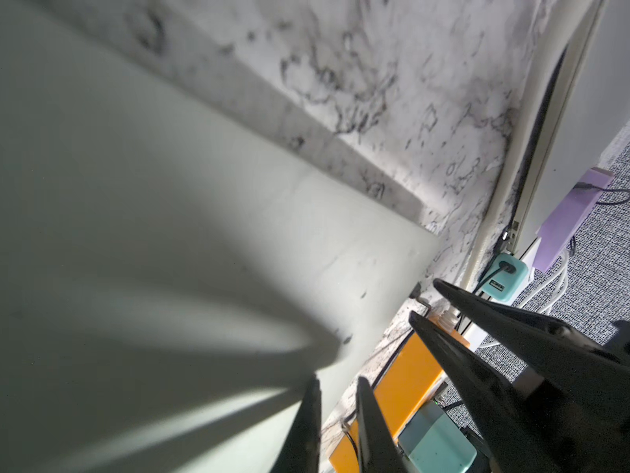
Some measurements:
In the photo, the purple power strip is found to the right of the gripper.
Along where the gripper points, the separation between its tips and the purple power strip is 22.3 cm.
